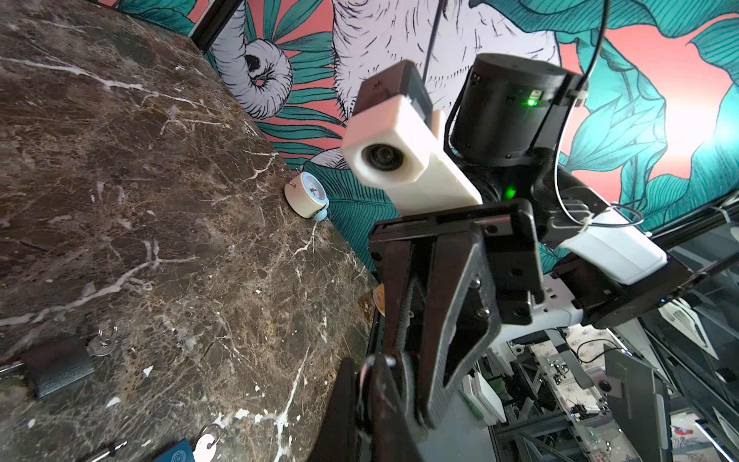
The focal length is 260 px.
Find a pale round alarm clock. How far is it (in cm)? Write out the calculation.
Pixel: (306, 196)
Opposite edges: (293, 178), (323, 218)
Size in the image = √((323 - 293)² + (218 - 178)²) = 50 px
Actual size ≈ 10.3 cm
Distance = focal length · actual size / size in the image = 260 · 10.3 / 50 = 53.6 cm
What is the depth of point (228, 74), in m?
0.667
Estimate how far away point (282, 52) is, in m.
0.628
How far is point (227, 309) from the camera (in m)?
0.319
